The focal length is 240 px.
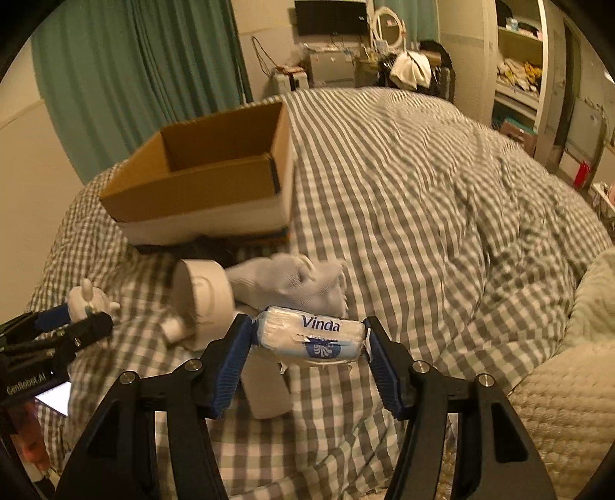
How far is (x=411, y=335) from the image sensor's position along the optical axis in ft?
0.69

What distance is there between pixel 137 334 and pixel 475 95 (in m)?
3.07

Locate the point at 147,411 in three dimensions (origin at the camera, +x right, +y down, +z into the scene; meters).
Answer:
(-0.053, 0.050, 0.052)

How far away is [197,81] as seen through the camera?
1.66m

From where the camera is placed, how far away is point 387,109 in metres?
0.51

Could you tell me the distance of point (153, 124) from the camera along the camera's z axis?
5.119ft

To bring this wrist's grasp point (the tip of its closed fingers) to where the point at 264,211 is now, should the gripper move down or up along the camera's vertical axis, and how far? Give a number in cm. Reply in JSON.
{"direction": "up", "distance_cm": 8.2}

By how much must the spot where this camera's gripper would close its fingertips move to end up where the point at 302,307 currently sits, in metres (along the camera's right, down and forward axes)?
(-0.005, -0.001, 0.038)

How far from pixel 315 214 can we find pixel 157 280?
0.21m

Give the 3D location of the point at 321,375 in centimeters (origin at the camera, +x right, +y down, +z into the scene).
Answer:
(1.3, 10.5, 19.5)

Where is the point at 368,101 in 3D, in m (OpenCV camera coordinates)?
(0.179, -0.457, 0.564)

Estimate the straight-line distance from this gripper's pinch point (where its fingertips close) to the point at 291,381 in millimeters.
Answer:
98

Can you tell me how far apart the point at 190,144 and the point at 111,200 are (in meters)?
0.18

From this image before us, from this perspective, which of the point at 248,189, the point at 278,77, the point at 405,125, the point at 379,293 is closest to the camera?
the point at 248,189

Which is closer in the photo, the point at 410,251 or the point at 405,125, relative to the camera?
the point at 410,251

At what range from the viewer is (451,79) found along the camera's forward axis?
169.9cm

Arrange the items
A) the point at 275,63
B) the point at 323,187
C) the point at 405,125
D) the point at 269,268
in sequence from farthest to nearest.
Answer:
the point at 275,63
the point at 405,125
the point at 323,187
the point at 269,268

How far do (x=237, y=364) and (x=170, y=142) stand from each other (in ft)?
1.26

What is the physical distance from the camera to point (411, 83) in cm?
106.3

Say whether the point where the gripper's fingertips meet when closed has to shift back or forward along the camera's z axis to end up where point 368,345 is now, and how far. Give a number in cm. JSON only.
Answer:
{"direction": "back", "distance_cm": 3.0}

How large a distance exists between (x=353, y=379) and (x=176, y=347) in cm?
16.4

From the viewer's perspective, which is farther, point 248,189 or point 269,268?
point 248,189

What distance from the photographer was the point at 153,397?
5.3 centimetres

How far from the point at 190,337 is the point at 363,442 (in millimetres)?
178

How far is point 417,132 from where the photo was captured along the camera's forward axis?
42.8 centimetres

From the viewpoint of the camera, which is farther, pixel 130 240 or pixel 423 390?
pixel 130 240

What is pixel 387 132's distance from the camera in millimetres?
432
